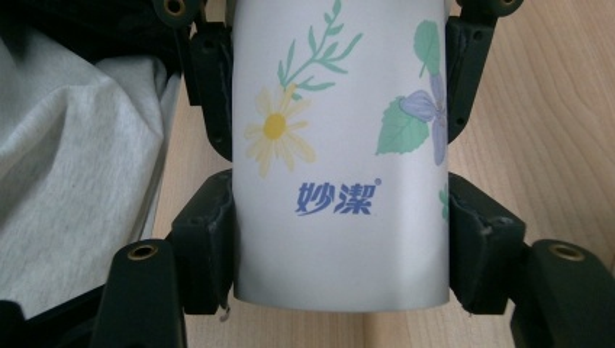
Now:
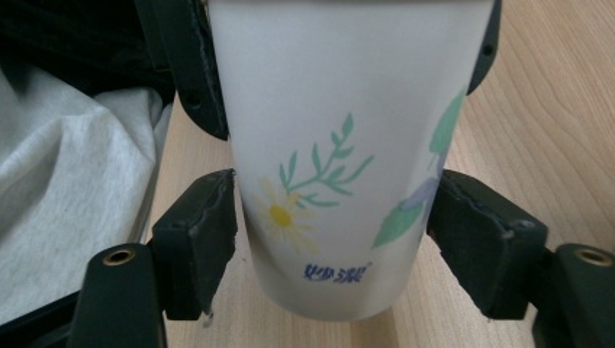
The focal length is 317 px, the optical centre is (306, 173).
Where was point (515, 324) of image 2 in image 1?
hidden
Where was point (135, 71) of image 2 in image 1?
[139, 39]
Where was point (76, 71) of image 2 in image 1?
[76, 37]
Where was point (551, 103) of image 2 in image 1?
[571, 97]
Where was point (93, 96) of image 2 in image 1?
[95, 63]
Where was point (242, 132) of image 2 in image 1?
moved
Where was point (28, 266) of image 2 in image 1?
[39, 242]
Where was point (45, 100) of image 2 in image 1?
[45, 67]
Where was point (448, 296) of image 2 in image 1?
hidden
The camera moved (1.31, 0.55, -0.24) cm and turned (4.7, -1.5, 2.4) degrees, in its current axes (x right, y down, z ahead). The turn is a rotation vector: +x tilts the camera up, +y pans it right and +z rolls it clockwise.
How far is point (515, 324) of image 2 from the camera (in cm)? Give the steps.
In image 1: hidden, so can't triangulate
Depth ≈ 13.4 cm
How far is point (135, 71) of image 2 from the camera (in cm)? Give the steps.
In image 1: (139, 39)
Lens distortion: small
Corrected for the turn = (139, 39) rotated by (-4.7, 1.5, -2.4) degrees = (149, 77)
Parallax in x = 149 - 135 = 14 px
Pixels from centre = 149 - 306 = -157 px
Depth = (focal length * move right - pixels from centre * move ahead) / parallax = (317 * 1.31 - (-157) * (-0.24)) / 14 = (415.27 - 37.68) / 14 = 377.59 / 14 = 27.0 cm
